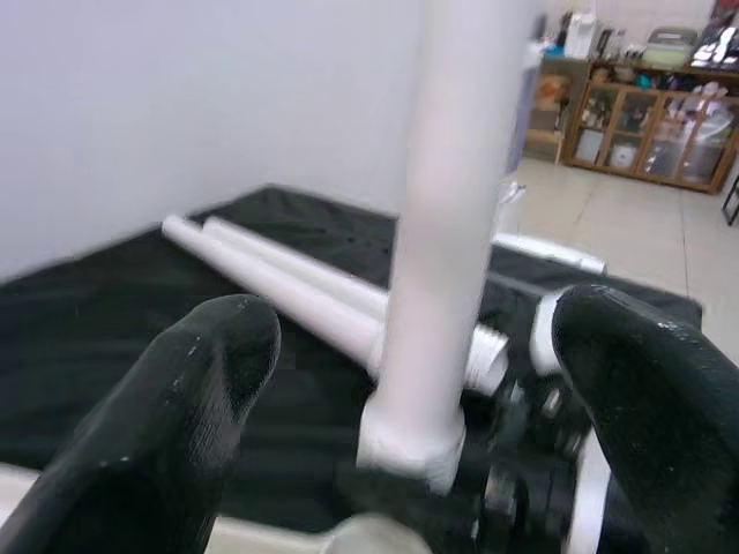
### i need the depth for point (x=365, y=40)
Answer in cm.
About 82.9cm.

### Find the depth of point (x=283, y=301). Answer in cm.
About 42.9cm.

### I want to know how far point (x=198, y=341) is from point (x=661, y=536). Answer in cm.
About 7.7cm.

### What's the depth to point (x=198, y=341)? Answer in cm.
About 7.2cm.

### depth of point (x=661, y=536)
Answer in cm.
About 7.0cm.

